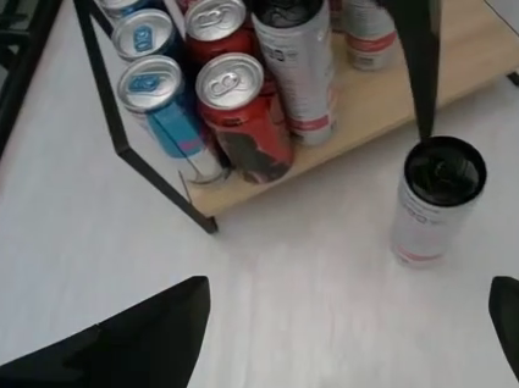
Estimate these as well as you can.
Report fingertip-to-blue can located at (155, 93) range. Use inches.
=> 10.0
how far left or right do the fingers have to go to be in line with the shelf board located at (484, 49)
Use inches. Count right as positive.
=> 7.1
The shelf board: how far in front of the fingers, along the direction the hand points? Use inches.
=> 14.8
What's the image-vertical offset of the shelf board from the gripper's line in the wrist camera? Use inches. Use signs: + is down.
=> -3.5
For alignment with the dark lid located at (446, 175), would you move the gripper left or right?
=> right
